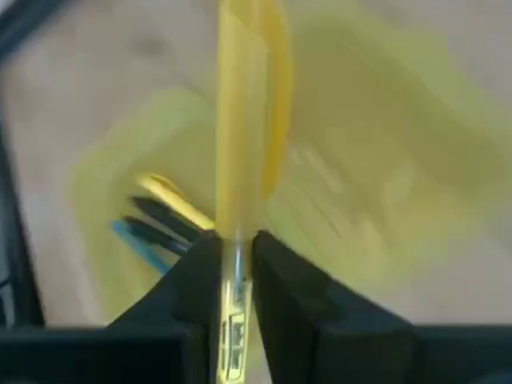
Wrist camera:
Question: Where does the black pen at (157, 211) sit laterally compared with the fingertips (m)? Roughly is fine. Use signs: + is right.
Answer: -0.05

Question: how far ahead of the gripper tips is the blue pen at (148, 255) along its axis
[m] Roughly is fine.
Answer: 0.17

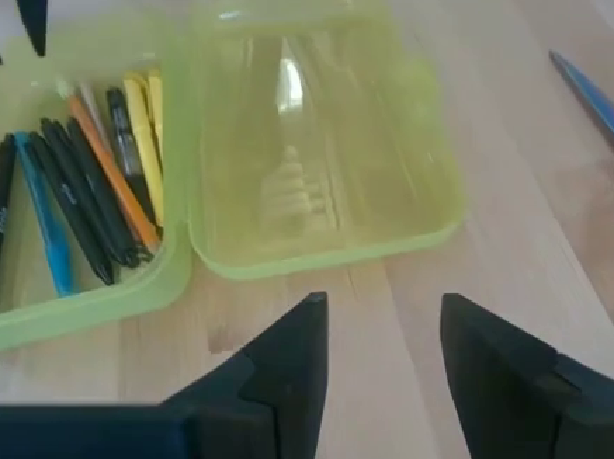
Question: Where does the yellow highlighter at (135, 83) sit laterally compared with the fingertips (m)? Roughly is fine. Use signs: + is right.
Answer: -0.15

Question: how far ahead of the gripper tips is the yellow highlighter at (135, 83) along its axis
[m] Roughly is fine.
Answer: 0.23

